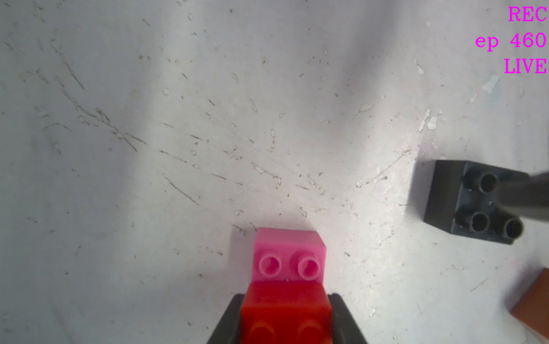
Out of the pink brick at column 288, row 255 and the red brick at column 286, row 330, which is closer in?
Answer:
the red brick
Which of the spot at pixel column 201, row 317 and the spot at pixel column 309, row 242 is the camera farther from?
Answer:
the spot at pixel column 201, row 317
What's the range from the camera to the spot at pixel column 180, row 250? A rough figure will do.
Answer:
approx. 12 centimeters
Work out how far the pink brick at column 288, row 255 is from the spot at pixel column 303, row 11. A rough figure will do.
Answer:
approx. 11 centimeters
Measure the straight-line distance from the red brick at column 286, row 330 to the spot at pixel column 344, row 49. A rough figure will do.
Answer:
approx. 12 centimeters
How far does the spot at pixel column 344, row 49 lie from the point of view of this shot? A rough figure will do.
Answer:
approx. 11 centimeters
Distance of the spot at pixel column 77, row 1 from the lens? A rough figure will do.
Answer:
approx. 11 centimeters
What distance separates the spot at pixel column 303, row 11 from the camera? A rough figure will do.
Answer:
approx. 11 centimeters
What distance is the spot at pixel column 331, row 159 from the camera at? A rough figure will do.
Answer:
approx. 12 centimeters
